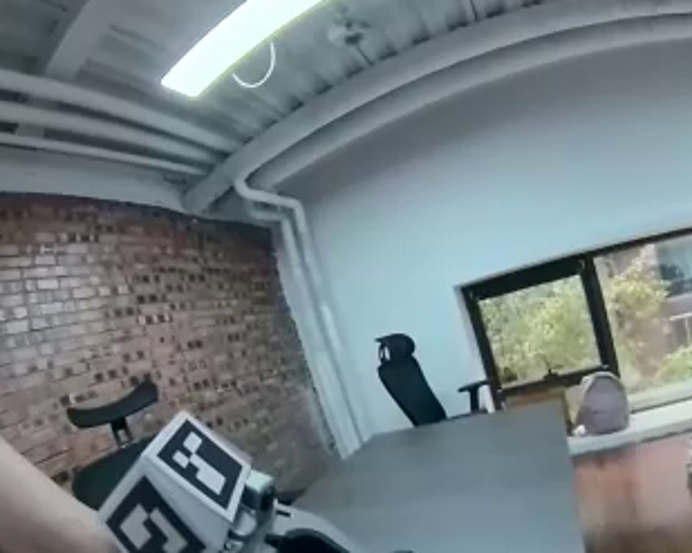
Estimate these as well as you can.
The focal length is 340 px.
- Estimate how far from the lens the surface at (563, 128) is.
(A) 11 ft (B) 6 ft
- (B) 6 ft
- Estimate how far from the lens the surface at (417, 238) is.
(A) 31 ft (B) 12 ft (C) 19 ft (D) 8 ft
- (D) 8 ft
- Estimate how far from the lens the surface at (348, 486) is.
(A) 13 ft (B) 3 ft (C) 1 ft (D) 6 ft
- (B) 3 ft
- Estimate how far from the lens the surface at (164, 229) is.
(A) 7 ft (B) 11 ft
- (A) 7 ft
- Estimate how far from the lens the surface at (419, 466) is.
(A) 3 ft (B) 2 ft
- (A) 3 ft
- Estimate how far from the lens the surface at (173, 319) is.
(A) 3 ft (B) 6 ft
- (B) 6 ft
